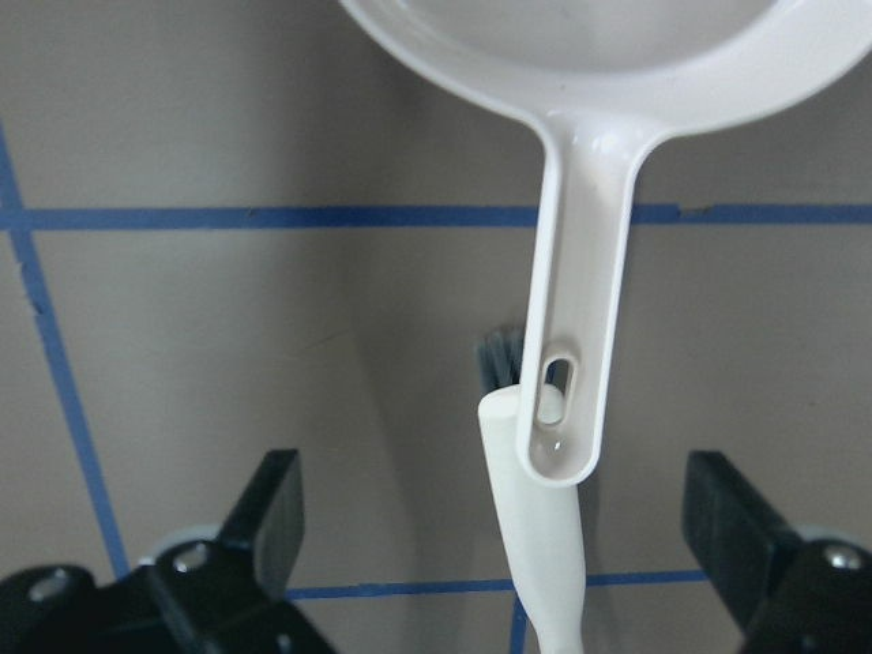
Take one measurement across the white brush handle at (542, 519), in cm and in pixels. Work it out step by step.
Real size: about 3.5 cm
Edge pixels: (502, 529), (577, 512)
Size in the image = sqrt((577 - 502)^2 + (529 - 512)^2) = 77 px
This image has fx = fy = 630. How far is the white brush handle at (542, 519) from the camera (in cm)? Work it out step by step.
Depth = focal length * real size / size in the image = 630 * 3.5 / 77 = 28.6 cm
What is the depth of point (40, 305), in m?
0.281
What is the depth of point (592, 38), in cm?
25.4
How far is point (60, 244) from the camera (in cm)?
27.1
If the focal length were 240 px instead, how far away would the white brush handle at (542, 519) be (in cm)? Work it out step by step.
Depth = focal length * real size / size in the image = 240 * 3.5 / 77 = 10.9 cm
